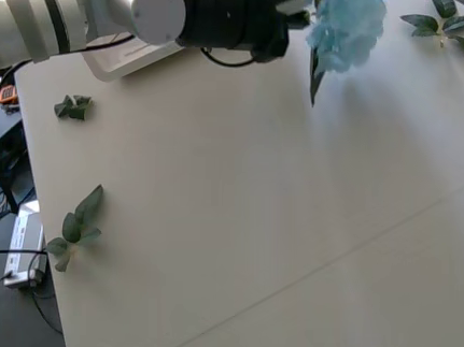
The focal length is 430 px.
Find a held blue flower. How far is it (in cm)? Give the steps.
Position in the image: (348, 6)
Edge pixels: (317, 5), (386, 14)
Size in the image = √((386 - 317)² + (14 - 5)²) = 70 px
Physical size ≈ 8.9 cm
Depth = focal length · physical size / size in the image = 430 · 8.9 / 70 = 54.7 cm
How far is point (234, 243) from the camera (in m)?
0.534
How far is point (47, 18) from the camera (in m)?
0.445
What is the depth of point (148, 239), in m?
0.578
